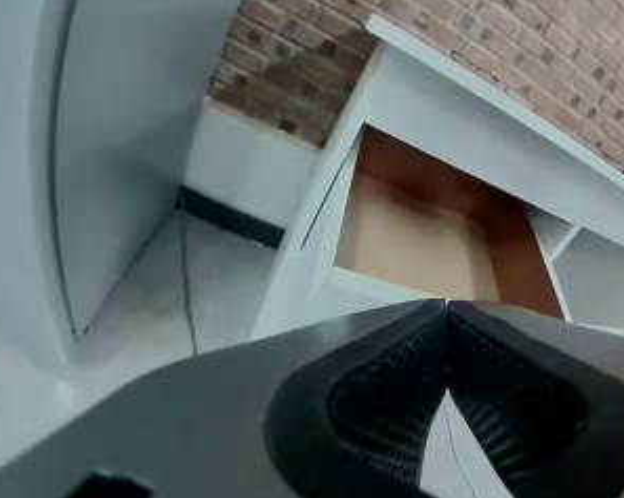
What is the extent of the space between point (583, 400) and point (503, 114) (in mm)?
275

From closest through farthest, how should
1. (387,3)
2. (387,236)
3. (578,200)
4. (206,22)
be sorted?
(578,200)
(387,236)
(206,22)
(387,3)

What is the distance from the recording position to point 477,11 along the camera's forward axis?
55.1 cm

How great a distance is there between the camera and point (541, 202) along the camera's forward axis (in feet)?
0.987

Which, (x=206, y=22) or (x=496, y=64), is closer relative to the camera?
(x=206, y=22)

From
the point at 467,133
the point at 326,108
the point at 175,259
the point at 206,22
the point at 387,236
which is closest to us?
the point at 467,133

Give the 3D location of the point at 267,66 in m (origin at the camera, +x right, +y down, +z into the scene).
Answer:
(-0.138, -0.442, 0.747)

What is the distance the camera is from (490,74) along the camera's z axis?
64.8cm

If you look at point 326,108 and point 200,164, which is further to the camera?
point 200,164

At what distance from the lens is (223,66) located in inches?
30.20

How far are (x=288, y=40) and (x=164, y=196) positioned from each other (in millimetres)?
511

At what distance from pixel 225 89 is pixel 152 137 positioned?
284 mm

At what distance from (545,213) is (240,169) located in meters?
0.768

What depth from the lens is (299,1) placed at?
2.067 ft

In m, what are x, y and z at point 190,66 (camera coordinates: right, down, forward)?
(-0.266, -0.336, 0.592)

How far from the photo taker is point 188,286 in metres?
0.864

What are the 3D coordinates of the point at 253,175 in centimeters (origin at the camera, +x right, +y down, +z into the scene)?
(-16.7, -19.4, 90.7)

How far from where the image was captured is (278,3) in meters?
0.642

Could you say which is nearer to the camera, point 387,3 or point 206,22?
point 206,22

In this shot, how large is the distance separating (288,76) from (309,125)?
0.457 ft

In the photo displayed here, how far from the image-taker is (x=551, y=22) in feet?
1.680

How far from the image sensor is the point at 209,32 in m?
0.574

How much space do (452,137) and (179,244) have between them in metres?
0.828
